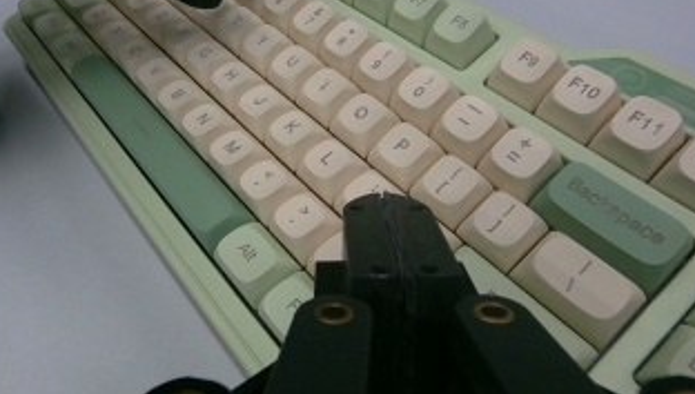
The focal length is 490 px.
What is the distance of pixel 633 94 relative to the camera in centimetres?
14.5

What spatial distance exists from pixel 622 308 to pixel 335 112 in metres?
0.10

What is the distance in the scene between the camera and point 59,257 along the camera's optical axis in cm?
18.5

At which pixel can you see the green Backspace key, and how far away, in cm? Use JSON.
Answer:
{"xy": [613, 228], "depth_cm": 12.1}

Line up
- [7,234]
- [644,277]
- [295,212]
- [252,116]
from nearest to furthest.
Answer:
[644,277]
[295,212]
[252,116]
[7,234]

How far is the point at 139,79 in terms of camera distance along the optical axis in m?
0.19

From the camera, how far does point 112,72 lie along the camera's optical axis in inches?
7.77

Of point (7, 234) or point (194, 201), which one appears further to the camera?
point (7, 234)

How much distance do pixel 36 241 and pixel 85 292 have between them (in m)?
0.04

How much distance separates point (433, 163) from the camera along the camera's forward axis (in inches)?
5.75

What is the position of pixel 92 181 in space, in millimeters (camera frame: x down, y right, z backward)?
(-7, -108, -204)

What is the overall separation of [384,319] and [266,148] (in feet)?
0.34

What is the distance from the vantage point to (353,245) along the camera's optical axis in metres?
0.09

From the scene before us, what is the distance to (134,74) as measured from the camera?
0.19 m

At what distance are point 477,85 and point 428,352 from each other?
10.8 cm

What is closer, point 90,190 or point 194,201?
point 194,201

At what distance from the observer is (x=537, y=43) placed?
15.1 cm

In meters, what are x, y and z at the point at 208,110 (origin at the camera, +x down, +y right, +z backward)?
(-0.031, -0.050, -0.173)
